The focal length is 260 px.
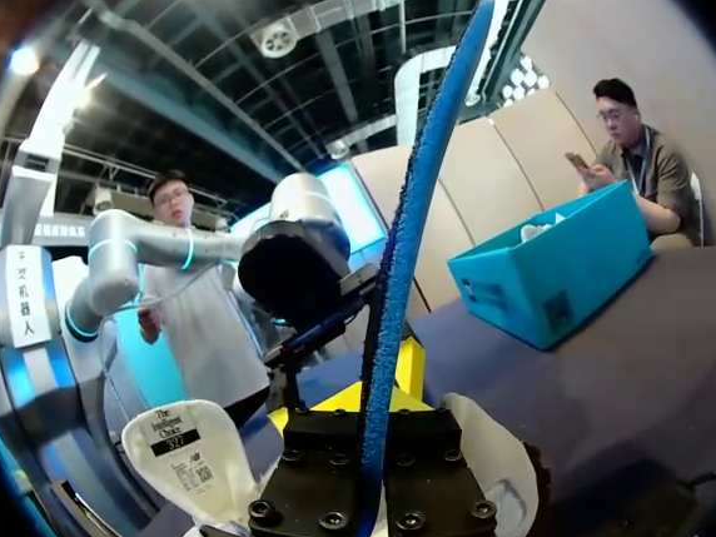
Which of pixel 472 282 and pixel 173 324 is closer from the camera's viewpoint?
pixel 472 282

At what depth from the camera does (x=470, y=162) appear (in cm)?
207.3

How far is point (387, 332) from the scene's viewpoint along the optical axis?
64 mm

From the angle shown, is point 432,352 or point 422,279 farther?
point 422,279

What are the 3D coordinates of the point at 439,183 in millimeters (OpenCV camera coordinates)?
(696, -744, 2120)

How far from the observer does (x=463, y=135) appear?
207.3 cm

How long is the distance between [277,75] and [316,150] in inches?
94.50

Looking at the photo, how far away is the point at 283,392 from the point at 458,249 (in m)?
2.073

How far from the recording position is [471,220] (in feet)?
6.836

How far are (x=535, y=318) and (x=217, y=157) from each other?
18.647 ft

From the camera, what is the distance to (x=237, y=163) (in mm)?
4894

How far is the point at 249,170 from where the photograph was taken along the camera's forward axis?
5.307 metres

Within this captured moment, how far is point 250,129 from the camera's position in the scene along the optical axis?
172.43 inches

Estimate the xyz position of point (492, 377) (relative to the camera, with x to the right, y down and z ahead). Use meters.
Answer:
(0.170, 0.137, 0.283)

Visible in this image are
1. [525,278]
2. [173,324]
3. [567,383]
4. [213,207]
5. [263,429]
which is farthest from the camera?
[213,207]

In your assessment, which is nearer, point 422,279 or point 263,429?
point 263,429

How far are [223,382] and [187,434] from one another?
901mm

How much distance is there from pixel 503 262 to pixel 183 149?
17.421 feet

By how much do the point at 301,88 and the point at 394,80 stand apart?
5.534 ft

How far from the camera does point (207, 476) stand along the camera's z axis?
0.106m

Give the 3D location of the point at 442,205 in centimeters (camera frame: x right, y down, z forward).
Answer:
(69.6, -53.0, 208.0)

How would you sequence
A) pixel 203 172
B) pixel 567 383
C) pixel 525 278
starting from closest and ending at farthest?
pixel 567 383, pixel 525 278, pixel 203 172

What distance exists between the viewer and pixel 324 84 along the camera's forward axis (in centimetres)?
400.0
